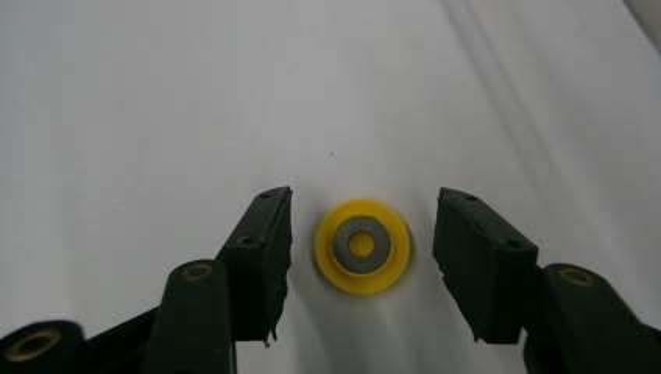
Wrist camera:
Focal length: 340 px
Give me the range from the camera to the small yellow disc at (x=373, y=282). 10.6 centimeters
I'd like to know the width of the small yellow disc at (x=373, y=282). 3.0 centimeters
